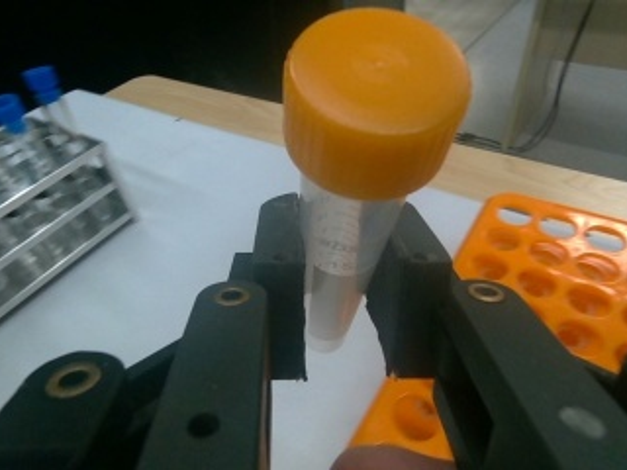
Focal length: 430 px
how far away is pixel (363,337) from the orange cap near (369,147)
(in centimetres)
21 cm

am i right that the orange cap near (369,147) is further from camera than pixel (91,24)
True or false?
false

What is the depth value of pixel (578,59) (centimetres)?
123 cm

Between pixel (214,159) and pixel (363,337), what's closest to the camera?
pixel (363,337)

